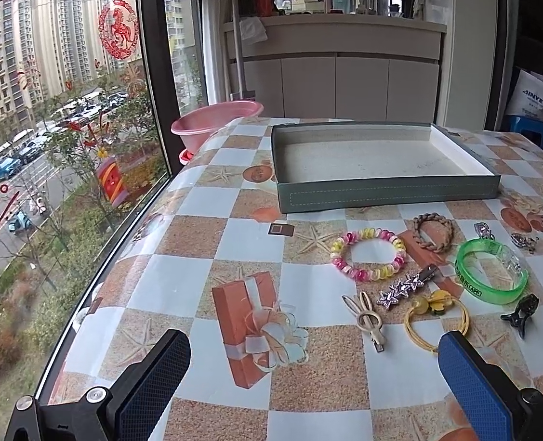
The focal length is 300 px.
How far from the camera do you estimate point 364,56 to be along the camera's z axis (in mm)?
1350

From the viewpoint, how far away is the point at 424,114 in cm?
147.4

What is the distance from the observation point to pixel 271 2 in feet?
4.366

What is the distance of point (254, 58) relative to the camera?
144.8 cm

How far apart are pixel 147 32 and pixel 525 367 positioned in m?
1.424

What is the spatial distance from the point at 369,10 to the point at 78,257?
212.1 cm

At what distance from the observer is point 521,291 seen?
7.08 inches

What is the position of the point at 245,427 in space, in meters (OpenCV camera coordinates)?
(-0.019, 0.121, 0.145)

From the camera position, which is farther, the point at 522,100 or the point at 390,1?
the point at 390,1

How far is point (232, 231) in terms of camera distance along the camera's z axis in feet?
0.991

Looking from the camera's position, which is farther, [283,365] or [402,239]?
[402,239]

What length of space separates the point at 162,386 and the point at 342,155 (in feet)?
1.347

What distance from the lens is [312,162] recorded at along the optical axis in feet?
1.380

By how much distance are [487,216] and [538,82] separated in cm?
162.2

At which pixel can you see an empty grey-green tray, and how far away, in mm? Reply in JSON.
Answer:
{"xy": [387, 199], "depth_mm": 316}

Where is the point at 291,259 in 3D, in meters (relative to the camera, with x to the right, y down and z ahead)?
(0.018, 0.035, 0.264)

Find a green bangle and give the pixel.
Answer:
[490, 271]

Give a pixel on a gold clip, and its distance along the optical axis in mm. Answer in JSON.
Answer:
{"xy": [367, 317], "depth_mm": 198}

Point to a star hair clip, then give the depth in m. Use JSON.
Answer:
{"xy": [406, 286], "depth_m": 0.214}

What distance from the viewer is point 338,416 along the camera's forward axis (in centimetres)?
14.5

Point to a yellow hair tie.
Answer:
(437, 315)

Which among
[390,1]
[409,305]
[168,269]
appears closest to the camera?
[409,305]

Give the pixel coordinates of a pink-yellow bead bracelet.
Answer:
(367,254)
